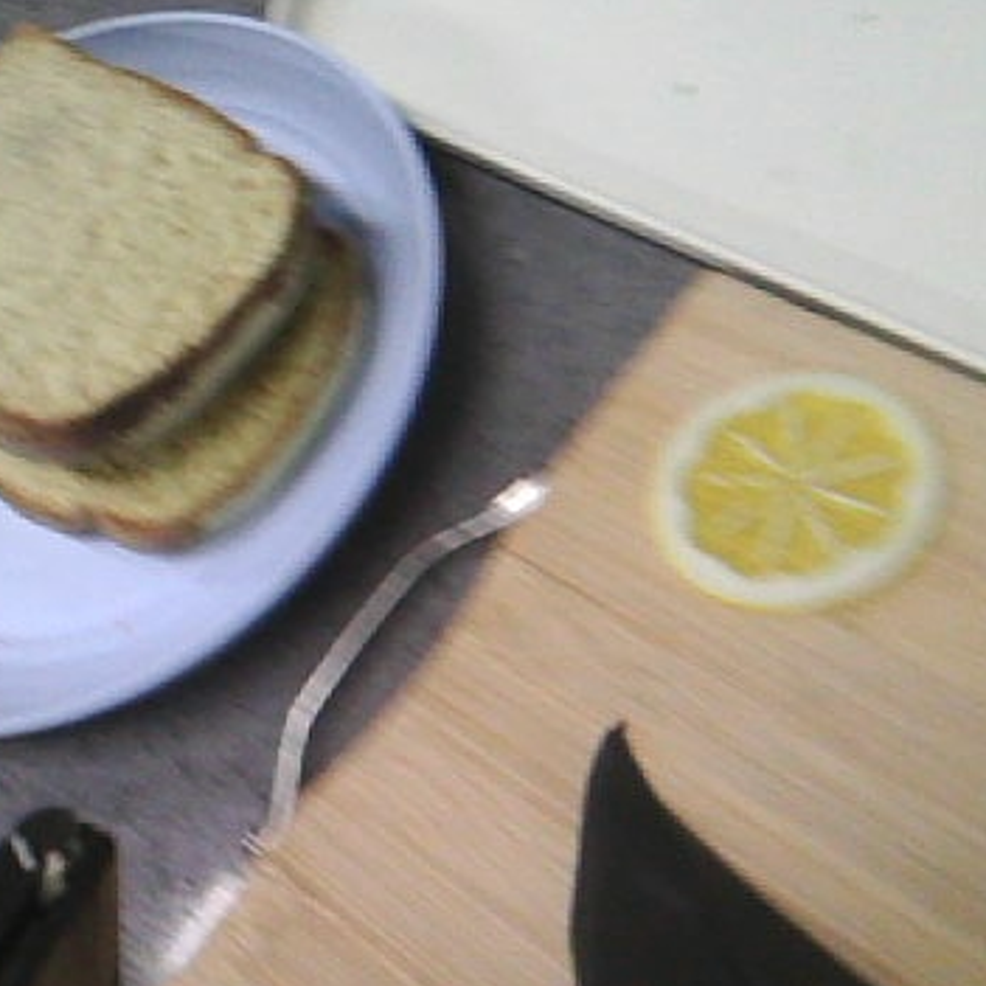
How far is the cutting board @ (956, 765) displaced sideways from the gripper fingers? -> Right: 0.122m
How far is the lemon displaced sideways from the gripper fingers? -> Right: 0.101m
How far is the lemon beyond where the jaws currently end, along the gripper axis? -> 0.184m
